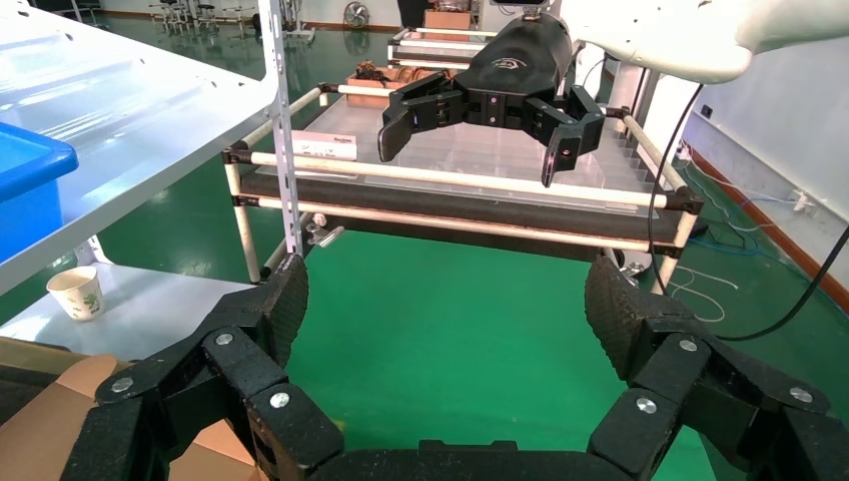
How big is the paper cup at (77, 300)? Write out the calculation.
Actual span ≈ 9.4 cm
Endpoints: (69, 270), (82, 319)
Span in pixels = √((82 − 69)² + (319 − 270)²) = 51 px
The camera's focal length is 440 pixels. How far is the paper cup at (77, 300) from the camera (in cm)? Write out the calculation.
Distance = focal length × actual span / span in pixels = 440 × 9.4 / 51 = 81.1 cm
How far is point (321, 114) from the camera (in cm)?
131.9
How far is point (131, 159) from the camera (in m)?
0.451
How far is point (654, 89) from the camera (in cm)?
162.7
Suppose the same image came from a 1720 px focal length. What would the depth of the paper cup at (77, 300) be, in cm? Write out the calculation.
Distance = focal length × actual span / span in pixels = 1720 × 9.4 / 51 = 317.0 cm
